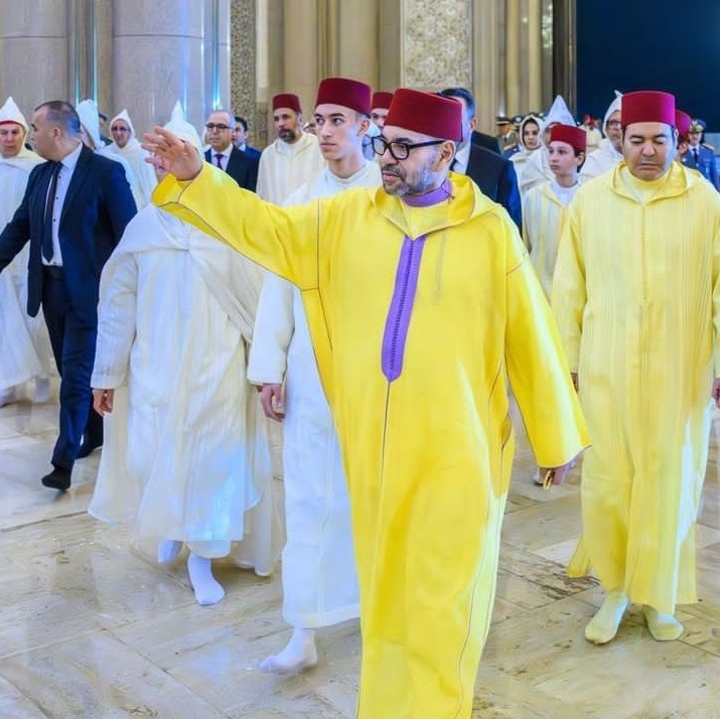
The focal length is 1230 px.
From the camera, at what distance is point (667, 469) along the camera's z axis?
3491 mm

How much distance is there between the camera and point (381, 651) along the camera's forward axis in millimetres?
2624

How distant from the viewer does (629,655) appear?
3.43 m

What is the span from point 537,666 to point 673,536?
542 mm

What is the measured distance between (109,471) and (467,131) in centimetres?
215

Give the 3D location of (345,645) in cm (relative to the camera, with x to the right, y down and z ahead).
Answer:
(-4, 82, 352)

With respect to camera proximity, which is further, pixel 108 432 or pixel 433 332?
pixel 108 432

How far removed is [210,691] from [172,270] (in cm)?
138

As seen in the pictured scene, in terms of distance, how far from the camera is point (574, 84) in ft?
45.9

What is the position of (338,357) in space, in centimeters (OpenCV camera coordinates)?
(-5, 0, 270)

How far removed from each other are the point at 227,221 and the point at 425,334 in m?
0.48

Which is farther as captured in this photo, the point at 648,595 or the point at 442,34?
the point at 442,34

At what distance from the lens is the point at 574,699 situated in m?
3.14

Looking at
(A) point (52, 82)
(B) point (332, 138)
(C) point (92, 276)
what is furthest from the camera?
(A) point (52, 82)

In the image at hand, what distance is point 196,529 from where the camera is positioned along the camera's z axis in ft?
12.8

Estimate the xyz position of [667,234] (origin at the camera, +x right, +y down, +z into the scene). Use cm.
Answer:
(88, -36, 349)

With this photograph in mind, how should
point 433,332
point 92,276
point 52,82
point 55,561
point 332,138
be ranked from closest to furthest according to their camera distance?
1. point 433,332
2. point 332,138
3. point 55,561
4. point 92,276
5. point 52,82

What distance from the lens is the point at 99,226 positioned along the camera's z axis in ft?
17.0

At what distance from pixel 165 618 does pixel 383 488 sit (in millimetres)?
1393

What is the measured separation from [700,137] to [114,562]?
381 inches

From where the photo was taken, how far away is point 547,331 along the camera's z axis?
2.68 meters

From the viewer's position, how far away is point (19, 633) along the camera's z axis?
3.58 metres
